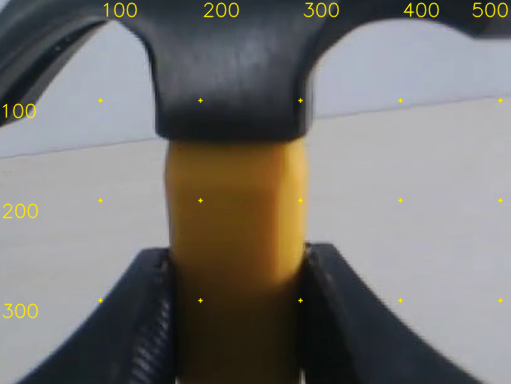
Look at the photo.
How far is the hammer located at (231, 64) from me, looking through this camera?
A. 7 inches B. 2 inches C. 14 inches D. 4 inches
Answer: D
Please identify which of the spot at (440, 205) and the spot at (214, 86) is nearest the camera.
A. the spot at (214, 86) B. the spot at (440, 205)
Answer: A
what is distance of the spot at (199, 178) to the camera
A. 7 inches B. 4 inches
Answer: B
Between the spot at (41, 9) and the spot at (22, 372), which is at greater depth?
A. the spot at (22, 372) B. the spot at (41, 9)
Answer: A
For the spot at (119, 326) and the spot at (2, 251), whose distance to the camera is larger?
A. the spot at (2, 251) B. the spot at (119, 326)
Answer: A
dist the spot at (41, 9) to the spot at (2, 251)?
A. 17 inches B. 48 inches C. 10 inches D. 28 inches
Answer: A
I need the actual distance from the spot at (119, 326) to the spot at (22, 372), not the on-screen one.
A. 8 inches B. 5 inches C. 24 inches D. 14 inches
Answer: D
